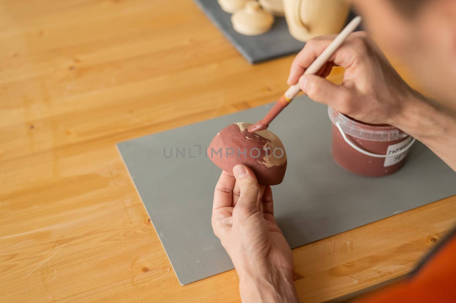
<question>If I'm looking through this camera, how far away is the paintbrush at pixel (x=308, y=71)?</question>
<answer>about 70 centimetres</answer>
<question>How much distance lies between the plastic container of glaze at pixel (x=368, y=146) and the paintbrush at pixel (x=308, y=71), point to point?</question>
<answer>about 13 centimetres</answer>
<question>If I set the paintbrush at pixel (x=308, y=71) beside the plastic container of glaze, which one is bigger?</question>
<answer>the paintbrush</answer>
<question>How far does the camera sit from the plastic container of glaze?</question>
<answer>about 77 centimetres</answer>
